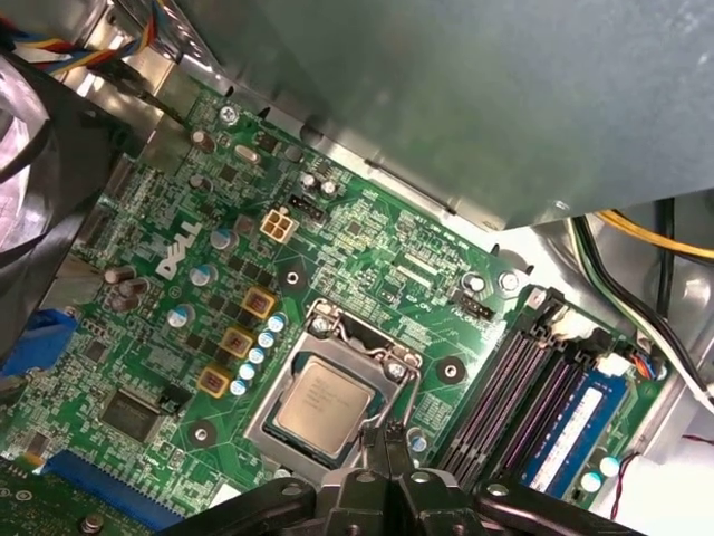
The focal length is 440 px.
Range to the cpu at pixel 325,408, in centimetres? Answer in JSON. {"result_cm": 17.7}
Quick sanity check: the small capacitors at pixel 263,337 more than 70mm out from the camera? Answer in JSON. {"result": true}
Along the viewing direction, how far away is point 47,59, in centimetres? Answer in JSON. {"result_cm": 12.5}
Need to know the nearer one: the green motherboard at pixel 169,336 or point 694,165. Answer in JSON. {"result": "point 694,165"}
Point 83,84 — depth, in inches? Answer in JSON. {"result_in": 5.7}
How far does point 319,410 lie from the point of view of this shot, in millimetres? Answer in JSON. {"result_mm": 177}
